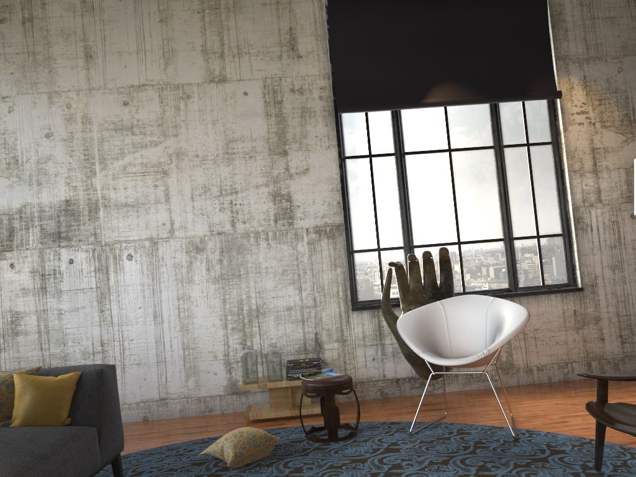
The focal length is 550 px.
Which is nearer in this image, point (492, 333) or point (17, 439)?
point (17, 439)

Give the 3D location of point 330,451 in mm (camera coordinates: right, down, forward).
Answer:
(88, 1421, 4000)

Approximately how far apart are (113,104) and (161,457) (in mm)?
3696

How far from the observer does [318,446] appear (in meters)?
4.17

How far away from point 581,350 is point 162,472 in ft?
14.6

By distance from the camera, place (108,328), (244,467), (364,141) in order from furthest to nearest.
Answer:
(364,141)
(108,328)
(244,467)

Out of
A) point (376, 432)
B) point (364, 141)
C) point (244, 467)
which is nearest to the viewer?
point (244, 467)

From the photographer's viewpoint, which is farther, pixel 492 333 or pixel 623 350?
pixel 623 350

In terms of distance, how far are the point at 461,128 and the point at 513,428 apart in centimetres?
337

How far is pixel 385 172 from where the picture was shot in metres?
6.06

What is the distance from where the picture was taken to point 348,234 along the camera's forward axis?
5.96 meters

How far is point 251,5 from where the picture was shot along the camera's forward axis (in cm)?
601

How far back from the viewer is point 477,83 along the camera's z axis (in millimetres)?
6041

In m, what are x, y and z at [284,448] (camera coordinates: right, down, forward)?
(-0.26, 1.46, 4.18)

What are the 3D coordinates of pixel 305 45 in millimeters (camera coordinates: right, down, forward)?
(-132, -2304, 6006)

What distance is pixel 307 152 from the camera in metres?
5.93

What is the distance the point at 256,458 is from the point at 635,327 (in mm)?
4423

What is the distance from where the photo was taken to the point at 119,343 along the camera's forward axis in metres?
5.69

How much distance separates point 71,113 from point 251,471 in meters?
4.25

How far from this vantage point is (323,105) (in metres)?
5.97

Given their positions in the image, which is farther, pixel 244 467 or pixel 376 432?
pixel 376 432

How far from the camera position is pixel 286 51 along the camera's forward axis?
5991 millimetres

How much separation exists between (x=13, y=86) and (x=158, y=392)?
3.57 meters
